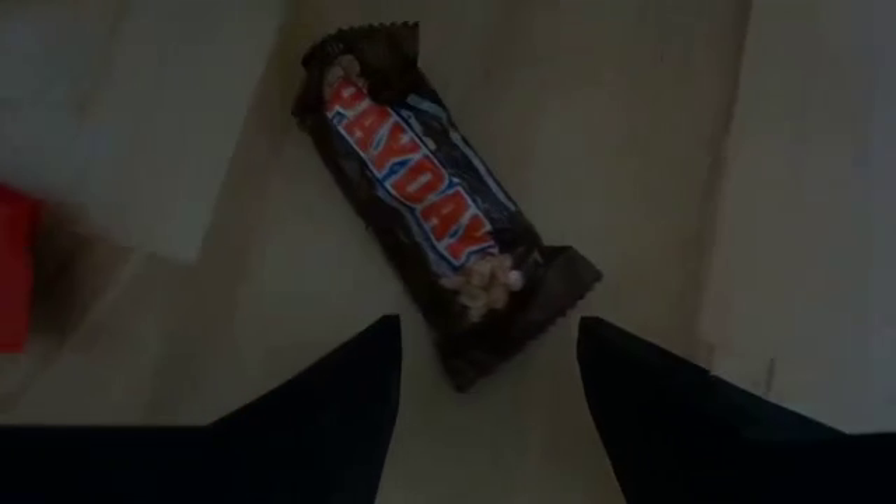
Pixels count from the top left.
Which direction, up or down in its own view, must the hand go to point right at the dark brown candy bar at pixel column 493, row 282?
Up
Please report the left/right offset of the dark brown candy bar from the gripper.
Left 0.1 cm
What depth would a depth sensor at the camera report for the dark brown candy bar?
10.7 cm
